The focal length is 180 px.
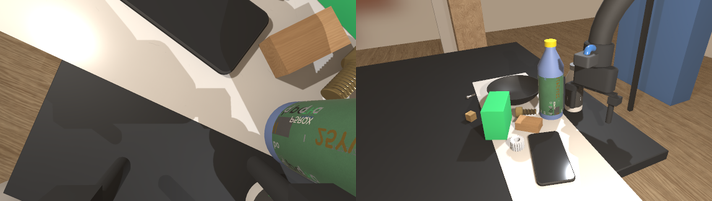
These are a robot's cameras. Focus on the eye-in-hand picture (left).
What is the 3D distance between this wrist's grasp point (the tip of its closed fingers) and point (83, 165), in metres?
0.112

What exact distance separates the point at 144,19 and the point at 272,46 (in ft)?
0.426

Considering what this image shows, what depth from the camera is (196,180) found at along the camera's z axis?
0.600 ft

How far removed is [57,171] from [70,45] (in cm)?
12.9

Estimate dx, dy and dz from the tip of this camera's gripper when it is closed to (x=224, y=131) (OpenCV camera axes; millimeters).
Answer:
(38, -21, 36)

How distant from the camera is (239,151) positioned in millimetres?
184

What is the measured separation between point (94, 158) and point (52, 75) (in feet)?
3.234

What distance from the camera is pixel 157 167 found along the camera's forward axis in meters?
0.183

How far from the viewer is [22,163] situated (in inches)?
7.22

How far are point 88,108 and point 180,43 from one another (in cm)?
11.5

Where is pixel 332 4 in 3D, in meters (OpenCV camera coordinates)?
(0.154, -0.096, 0.180)

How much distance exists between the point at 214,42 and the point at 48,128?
0.190 m

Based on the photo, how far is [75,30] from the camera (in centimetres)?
18.8

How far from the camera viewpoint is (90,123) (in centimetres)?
18.5

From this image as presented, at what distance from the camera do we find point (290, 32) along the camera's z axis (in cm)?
16.5

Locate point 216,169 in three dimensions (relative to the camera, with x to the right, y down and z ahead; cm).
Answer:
(3.9, 7.0, 18.3)

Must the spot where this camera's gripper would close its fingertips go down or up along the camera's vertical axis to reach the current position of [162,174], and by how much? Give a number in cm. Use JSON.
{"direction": "down", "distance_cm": 2.2}

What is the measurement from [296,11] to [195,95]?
5.44 inches

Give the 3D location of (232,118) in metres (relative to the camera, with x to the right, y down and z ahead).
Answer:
(0.056, 0.019, 0.184)

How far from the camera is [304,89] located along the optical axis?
0.609ft

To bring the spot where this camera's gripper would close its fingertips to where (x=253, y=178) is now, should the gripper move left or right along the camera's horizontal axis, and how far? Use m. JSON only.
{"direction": "right", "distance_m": 0.067}

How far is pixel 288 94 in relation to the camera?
7.30 inches
